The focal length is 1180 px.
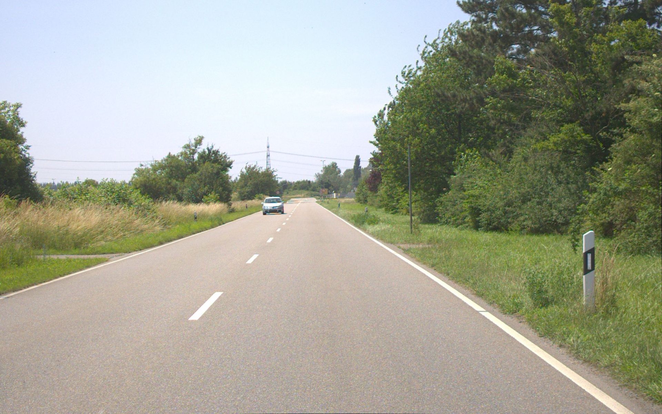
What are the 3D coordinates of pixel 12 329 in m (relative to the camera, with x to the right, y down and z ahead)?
(-3.71, 1.48, 13.86)

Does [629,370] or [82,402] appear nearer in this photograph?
[82,402]

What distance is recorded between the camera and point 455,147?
60.8 metres

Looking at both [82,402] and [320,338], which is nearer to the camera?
[82,402]

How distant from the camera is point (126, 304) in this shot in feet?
54.3

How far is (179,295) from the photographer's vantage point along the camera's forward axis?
17.7m

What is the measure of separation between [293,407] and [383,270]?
14538mm

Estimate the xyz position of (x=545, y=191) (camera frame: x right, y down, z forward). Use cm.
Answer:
(727, -36, 3971)

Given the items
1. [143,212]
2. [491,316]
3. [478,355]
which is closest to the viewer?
[478,355]

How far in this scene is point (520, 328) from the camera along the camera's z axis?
1325 cm

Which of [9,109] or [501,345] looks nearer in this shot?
[501,345]

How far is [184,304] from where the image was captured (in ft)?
53.5

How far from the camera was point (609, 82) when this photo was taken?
38.1m

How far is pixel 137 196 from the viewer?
52.1 m

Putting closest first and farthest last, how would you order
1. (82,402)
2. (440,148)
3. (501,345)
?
(82,402), (501,345), (440,148)

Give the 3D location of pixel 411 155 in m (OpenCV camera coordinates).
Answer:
(4.33, -2.48, 61.88)

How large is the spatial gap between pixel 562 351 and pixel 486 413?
332cm

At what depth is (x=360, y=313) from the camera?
1497 cm

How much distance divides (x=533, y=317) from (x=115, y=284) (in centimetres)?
973

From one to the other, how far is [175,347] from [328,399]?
125 inches

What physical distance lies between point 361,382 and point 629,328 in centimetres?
356

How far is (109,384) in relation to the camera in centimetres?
938

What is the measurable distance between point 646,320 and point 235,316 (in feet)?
16.1
